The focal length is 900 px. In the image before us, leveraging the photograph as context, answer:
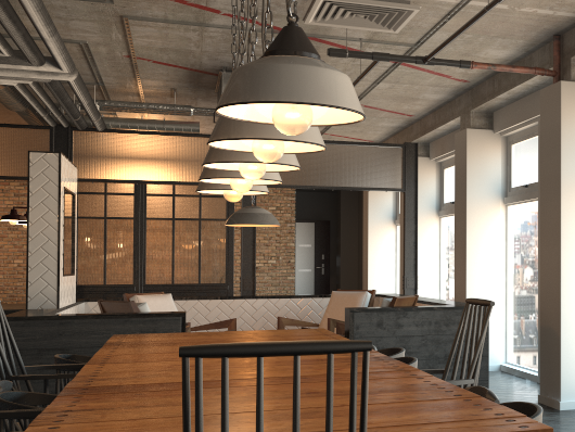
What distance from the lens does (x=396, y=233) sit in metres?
15.4

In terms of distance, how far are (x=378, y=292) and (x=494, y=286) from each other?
5.59 meters

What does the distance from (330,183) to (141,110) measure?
2293 millimetres

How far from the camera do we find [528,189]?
9217 mm

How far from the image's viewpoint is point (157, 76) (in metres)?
10.1

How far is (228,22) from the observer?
7713mm

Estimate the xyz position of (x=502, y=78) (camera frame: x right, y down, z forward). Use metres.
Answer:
(2.06, -1.38, 8.82)

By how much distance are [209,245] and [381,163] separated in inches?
97.5

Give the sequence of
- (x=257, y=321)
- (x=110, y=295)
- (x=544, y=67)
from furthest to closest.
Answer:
(x=110, y=295) > (x=257, y=321) > (x=544, y=67)

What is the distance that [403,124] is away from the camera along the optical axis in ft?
41.2

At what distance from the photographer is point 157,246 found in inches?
492

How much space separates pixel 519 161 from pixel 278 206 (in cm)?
730

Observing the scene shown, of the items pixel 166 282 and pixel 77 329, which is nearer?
pixel 77 329

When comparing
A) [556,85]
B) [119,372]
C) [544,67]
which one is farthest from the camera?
[544,67]

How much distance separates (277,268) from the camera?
16.4 metres

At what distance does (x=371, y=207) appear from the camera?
15.4 m

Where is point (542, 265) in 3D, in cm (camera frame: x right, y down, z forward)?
(208, 41, 737)

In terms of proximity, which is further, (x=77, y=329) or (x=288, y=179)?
(x=288, y=179)

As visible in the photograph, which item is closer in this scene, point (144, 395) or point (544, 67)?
point (144, 395)

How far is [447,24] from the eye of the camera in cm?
726

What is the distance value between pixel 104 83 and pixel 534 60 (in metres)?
4.79

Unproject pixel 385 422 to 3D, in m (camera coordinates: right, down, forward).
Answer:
(0.23, 0.51, 2.25)

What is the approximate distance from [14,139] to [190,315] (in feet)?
8.96
